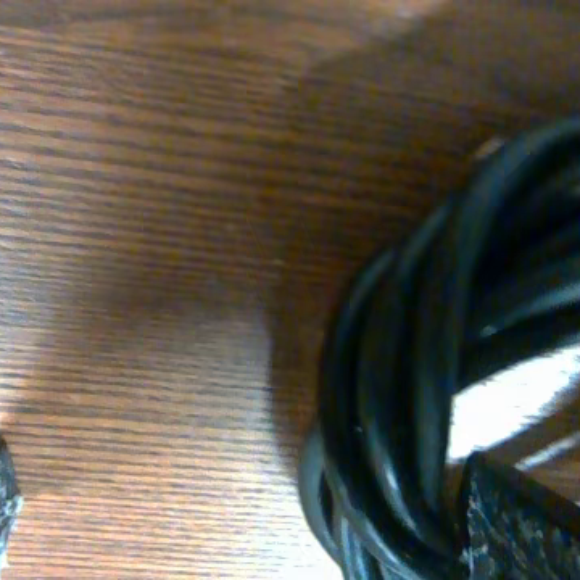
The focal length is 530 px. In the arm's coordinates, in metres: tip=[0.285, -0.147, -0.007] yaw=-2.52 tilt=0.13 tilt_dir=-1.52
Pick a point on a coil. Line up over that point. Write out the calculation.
Coil: at (505, 323)
Where the gripper would land: (241, 458)
Offset right in the picture ≈ 0.037 m
Offset up in the picture ≈ 0.034 m
Picture right, in the arm's axes = (cos(yaw), sin(yaw)) = (cos(-2.52), sin(-2.52)) = (-0.813, -0.582)
Picture up, in the arm's axes = (-sin(yaw), cos(yaw)) = (0.582, -0.813)
Move = offset right × picture right + offset up × picture up = 0.037 × (-0.813, -0.582) + 0.034 × (0.582, -0.813) = (-0.010, -0.049) m
Target = tip + move = (0.285, -0.147) + (-0.010, -0.049) = (0.275, -0.196) m
Length of the move = √((-0.010)² + (-0.049)²) = 0.050 m
Lined up already (within 0.02 m)? 0.050 ≥ 0.02, so no
